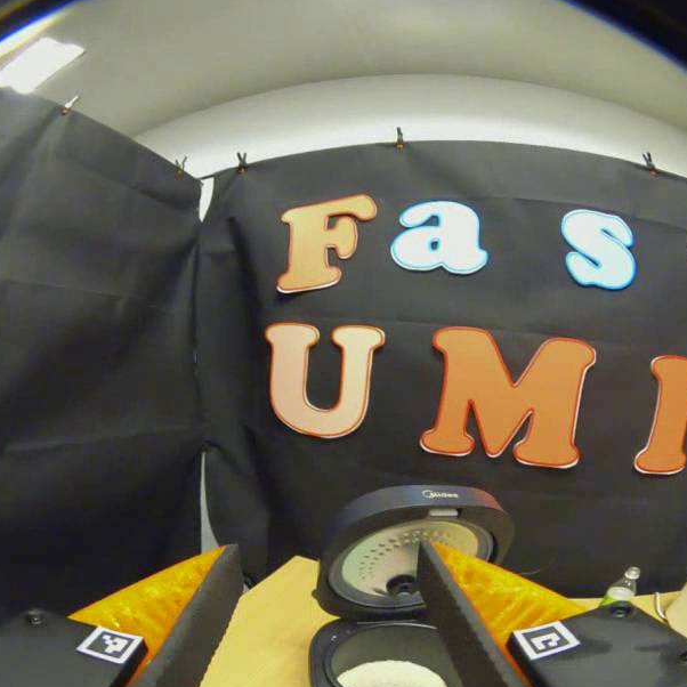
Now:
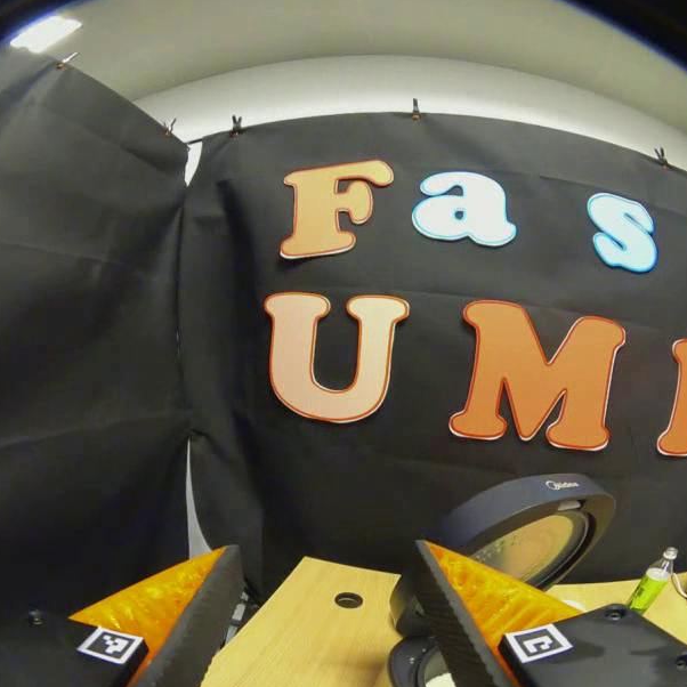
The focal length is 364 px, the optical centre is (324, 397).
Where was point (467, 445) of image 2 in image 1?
[438, 460]
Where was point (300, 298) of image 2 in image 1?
[294, 328]
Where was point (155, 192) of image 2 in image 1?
[171, 230]
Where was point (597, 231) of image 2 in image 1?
[570, 250]
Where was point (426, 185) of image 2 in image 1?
[405, 217]
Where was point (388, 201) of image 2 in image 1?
[371, 235]
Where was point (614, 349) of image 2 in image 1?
[584, 369]
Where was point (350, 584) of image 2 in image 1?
hidden
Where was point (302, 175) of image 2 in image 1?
[297, 212]
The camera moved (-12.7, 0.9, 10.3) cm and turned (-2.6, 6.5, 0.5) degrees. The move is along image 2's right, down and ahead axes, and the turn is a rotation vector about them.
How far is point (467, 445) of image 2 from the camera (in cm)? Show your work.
Match in image 1: (438, 460)
Lens distortion: too large to triangulate
Estimated depth ≈ 70.0 cm
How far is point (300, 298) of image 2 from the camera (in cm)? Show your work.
Match in image 1: (294, 328)
Lens distortion: too large to triangulate
Estimated depth ≈ 80.6 cm
